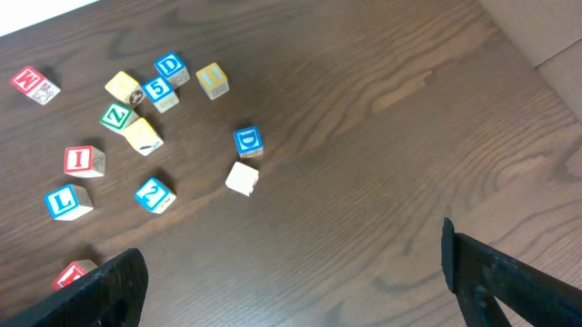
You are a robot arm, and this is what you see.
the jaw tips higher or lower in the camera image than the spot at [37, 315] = higher
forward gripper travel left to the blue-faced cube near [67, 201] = 21.1 cm
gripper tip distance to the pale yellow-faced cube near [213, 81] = 34.2 cm
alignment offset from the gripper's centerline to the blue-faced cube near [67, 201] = 25.3 cm to the left, 10.8 cm down
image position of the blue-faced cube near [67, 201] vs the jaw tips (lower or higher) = higher
